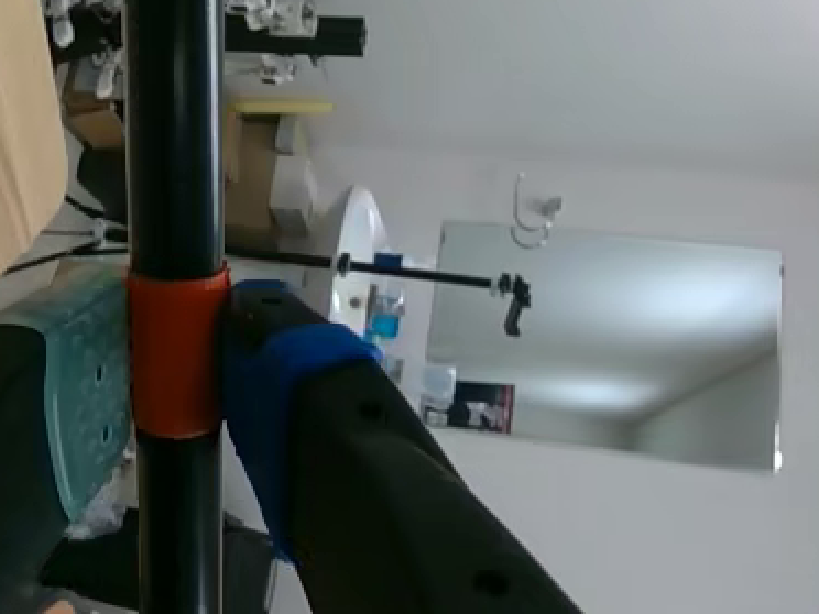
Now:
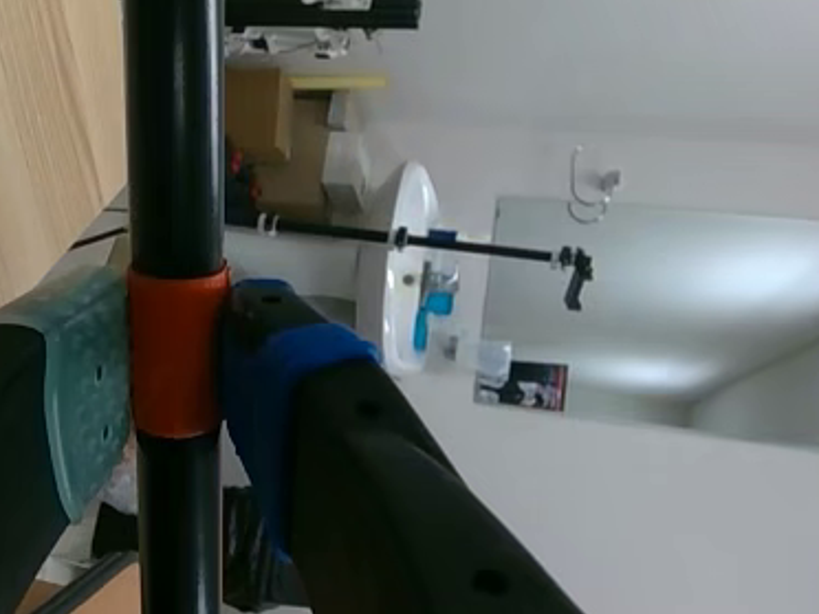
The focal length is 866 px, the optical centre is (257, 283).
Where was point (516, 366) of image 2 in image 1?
[462, 387]
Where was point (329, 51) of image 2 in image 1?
[275, 77]
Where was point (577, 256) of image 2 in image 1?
[516, 283]
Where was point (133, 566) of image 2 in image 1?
[60, 603]
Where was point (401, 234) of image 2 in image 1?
[344, 260]
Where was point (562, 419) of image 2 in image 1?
[508, 440]
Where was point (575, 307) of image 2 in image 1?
[514, 333]
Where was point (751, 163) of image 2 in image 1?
[687, 191]
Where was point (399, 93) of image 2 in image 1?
[347, 118]
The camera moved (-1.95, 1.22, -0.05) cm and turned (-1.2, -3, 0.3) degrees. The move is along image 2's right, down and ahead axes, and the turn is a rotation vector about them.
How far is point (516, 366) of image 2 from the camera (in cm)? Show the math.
In image 1: (462, 387)
Lens distortion: small
Without the rotation = (462, 387) rotated by (1.2, 3, -0.3) degrees = (511, 369)
Disparity in x = 511 - 516 = -5 px, too small to triangulate
Depth: about 234.1 cm
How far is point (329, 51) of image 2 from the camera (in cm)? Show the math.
In image 1: (275, 77)
Lens distortion: small
Without the rotation = (275, 77) rotated by (1.2, 3, -0.3) degrees = (320, 57)
Disparity in x = 320 - 329 = -9 px, too small to triangulate
Depth: about 191.7 cm
